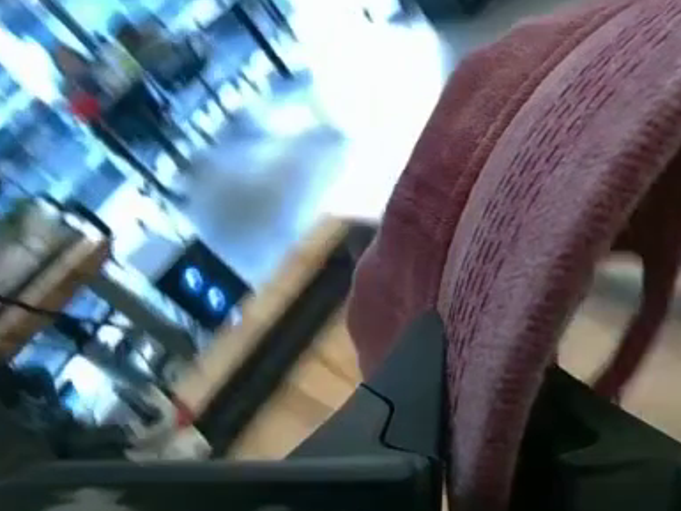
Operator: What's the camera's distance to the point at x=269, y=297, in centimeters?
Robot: Roughly 77.6 cm.
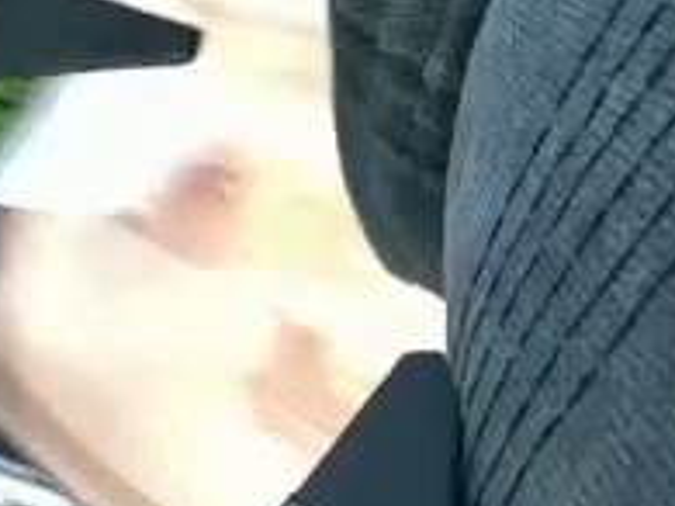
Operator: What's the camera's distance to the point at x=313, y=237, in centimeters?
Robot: Roughly 33.8 cm.
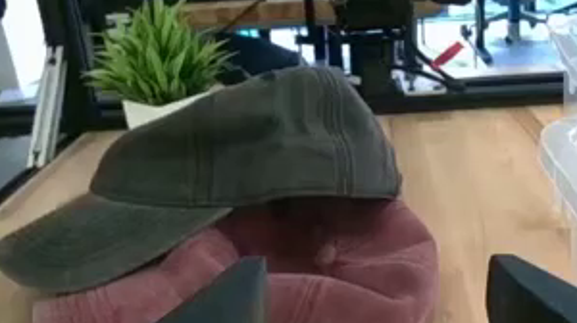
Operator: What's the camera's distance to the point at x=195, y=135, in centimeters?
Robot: Roughly 39.3 cm.
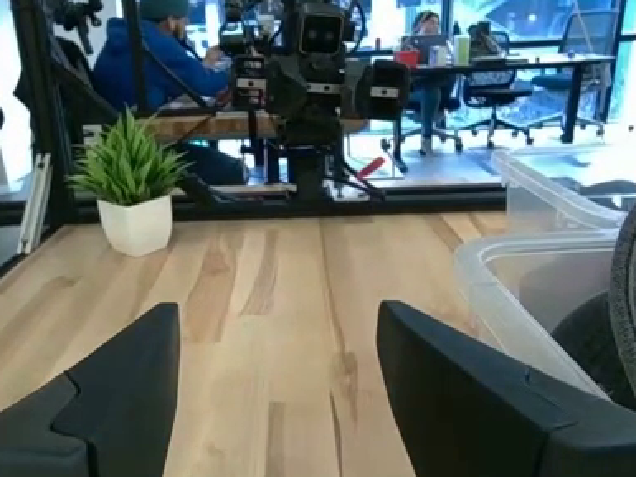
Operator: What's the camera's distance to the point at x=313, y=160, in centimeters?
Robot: Roughly 74.7 cm.
